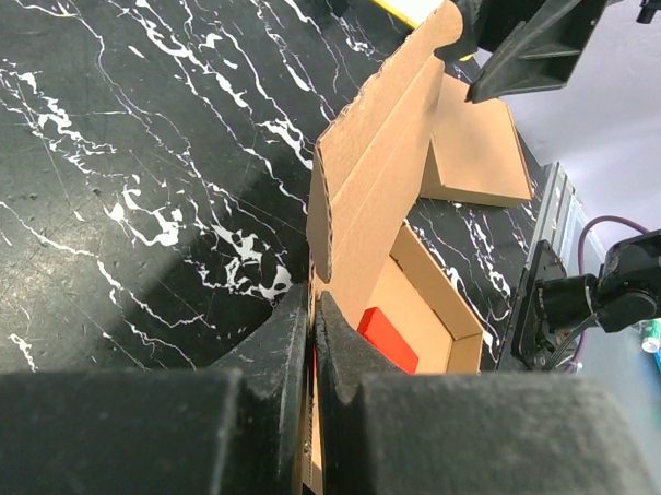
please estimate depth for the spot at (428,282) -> The distance between the lens and the spot at (428,282) is 374 millimeters.
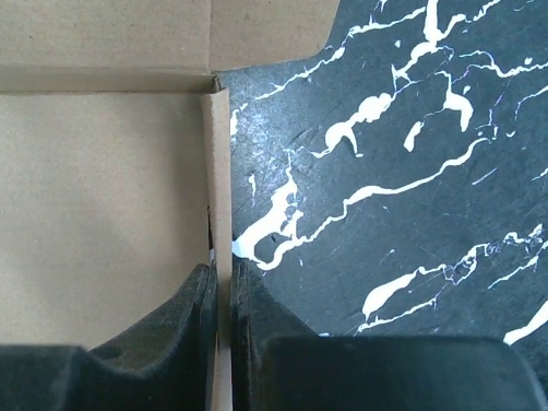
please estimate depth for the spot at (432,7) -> The distance between the lens and the spot at (432,7) is 154 millimeters.
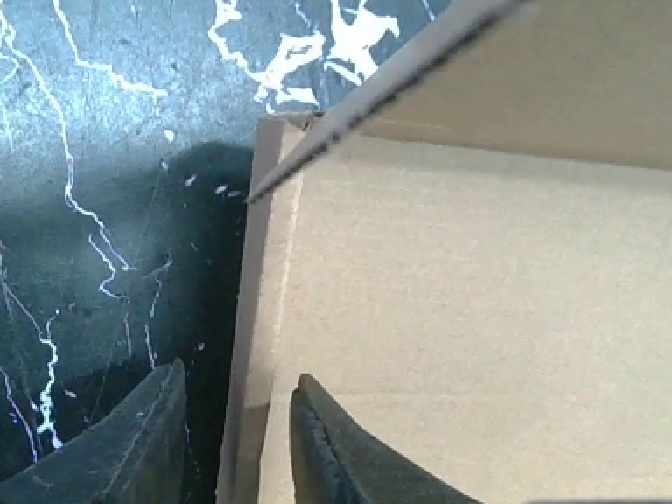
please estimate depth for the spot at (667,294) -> The distance between the lens and the spot at (667,294) is 201 millimeters.
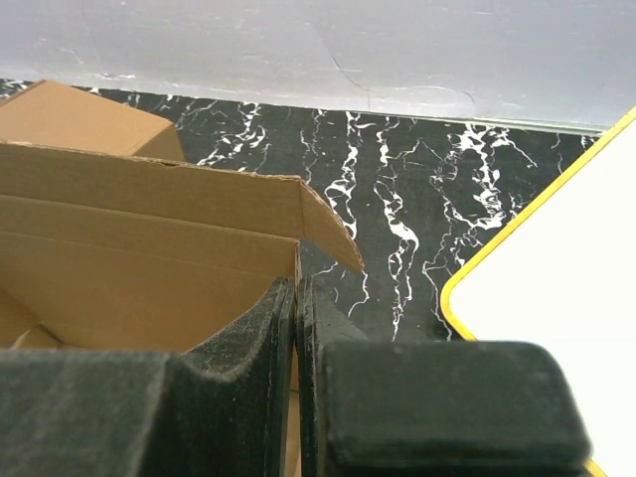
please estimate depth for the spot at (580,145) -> The distance between the lens and the spot at (580,145) is 419 millimeters.
